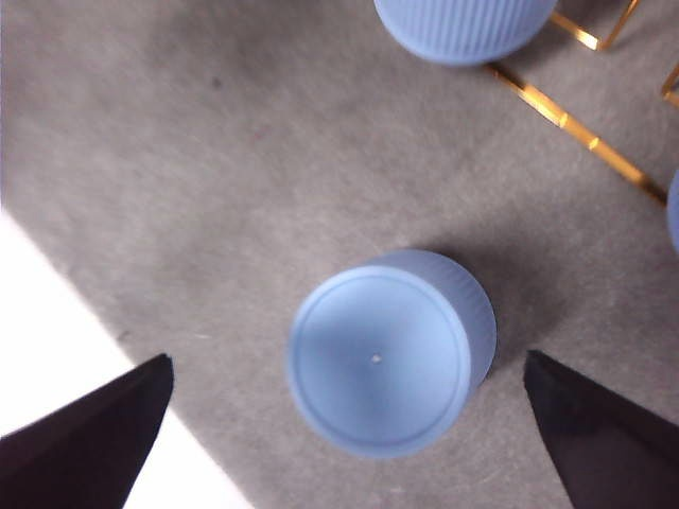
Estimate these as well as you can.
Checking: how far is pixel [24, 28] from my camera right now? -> It's 321 mm away.
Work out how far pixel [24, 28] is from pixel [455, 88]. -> They're about 290 mm apart.
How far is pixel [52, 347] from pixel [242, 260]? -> The distance is about 134 mm.
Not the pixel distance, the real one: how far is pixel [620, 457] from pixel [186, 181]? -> 256 mm
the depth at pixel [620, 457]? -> Roughly 85 mm from the viewpoint.
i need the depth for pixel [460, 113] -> It's about 249 mm away.
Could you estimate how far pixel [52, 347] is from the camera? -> Looks like 294 mm.
